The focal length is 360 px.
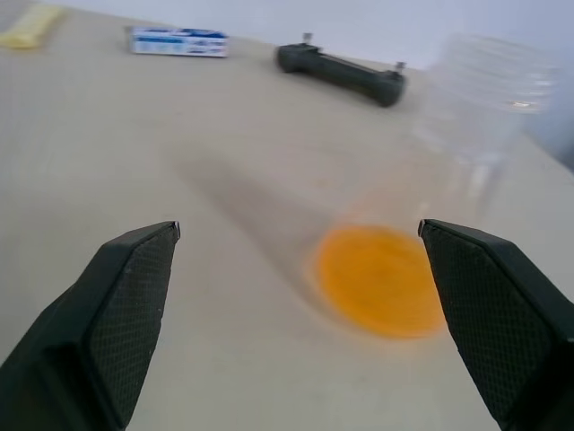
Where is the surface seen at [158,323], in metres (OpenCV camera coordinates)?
(-0.030, 0.026, 0.085)

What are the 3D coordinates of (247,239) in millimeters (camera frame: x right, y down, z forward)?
(-27, 19, 278)

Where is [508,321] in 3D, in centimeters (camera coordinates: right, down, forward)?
(4.2, 2.0, 6.5)

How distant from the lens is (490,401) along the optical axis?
70 mm

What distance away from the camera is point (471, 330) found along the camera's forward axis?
0.249 feet

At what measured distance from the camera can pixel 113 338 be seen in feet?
0.202

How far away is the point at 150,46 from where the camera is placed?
56.0 cm

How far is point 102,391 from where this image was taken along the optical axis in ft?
0.192

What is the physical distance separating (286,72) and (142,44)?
23.7cm

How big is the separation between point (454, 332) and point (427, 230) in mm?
30

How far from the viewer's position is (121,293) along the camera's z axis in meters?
0.065

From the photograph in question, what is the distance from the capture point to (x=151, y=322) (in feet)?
0.260

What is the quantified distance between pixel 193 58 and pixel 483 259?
615 millimetres

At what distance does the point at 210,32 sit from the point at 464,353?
640 millimetres

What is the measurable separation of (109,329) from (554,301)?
0.077 metres

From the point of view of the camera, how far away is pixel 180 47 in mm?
578

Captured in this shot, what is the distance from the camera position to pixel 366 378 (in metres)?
0.208
